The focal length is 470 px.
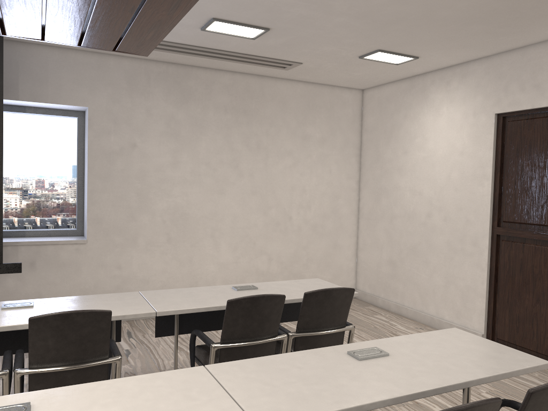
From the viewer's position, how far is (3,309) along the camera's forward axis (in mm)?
2839

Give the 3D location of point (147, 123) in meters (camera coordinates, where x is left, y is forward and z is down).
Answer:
(1.42, 5.34, -0.92)

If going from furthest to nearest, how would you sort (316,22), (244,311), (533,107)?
(533,107) → (316,22) → (244,311)

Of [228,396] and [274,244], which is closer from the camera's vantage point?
[228,396]

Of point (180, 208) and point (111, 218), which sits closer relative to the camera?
point (111, 218)

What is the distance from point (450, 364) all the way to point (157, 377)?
130cm

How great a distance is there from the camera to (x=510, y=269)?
4.61m

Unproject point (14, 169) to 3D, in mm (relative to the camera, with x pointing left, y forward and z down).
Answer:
(2821, 5153, -389)

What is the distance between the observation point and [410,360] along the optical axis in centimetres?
219

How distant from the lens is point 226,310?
2693mm

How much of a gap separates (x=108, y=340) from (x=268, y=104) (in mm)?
4132

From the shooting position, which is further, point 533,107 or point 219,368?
point 533,107

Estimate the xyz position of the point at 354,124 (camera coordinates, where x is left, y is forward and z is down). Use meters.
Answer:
(-1.12, 6.60, -1.13)

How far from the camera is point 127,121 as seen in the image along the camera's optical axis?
17.2 feet

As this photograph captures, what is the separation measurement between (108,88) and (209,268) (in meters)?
2.36

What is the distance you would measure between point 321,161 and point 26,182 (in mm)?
3573

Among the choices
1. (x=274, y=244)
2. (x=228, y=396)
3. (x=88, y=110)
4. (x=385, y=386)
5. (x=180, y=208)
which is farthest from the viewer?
(x=274, y=244)

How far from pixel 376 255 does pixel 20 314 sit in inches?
181

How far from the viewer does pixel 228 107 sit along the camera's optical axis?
5.76 meters

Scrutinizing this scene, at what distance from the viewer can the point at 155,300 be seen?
3.16 meters

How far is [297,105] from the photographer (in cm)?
618

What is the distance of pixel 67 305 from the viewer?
2.96m

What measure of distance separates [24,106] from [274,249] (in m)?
3.32
